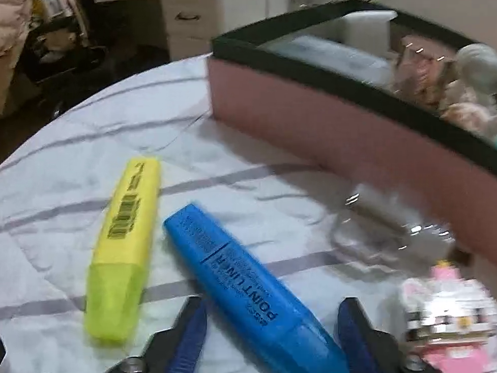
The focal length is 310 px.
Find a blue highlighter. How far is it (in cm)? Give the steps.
Pixel: (256, 300)
Endpoints: (231, 327), (283, 284)
Size in the image = √((283 − 231)² + (327 − 284)²) = 67 px
Real size ≈ 2.5 cm
Depth = focal length × real size / size in the image = 310 × 2.5 / 67 = 11.6 cm
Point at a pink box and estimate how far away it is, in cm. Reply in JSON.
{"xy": [404, 163], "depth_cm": 14.0}
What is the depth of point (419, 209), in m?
0.137
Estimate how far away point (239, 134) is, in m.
0.194
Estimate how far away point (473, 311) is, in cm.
9.9
